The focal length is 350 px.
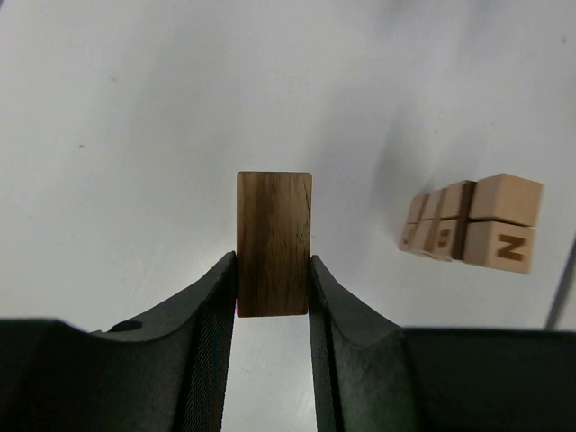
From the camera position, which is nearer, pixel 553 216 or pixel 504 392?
pixel 504 392

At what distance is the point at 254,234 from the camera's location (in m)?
0.138

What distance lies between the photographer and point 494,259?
8.90 inches

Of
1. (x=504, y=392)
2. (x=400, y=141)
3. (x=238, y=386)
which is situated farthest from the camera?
(x=400, y=141)

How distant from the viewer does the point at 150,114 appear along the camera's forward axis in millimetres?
385

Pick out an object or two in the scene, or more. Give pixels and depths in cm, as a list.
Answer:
- tower (475, 222): 24.7 cm
- darker wood block (274, 243): 13.9 cm

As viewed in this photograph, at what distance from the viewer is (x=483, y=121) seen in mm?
402

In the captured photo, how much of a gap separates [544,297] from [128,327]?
45.9 cm

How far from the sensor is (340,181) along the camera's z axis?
390mm

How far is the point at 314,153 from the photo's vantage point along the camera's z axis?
39.0 cm

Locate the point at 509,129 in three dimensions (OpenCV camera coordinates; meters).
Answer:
(0.258, -0.103, 0.403)

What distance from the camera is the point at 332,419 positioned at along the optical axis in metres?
0.078

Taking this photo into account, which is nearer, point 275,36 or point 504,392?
point 504,392

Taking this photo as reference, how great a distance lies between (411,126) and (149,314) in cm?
38.0

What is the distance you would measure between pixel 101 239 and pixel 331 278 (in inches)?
13.32

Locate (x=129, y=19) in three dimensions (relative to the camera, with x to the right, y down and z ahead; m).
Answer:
(-0.177, -0.223, 0.391)

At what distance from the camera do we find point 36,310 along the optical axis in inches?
14.48

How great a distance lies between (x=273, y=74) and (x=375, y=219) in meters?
0.198
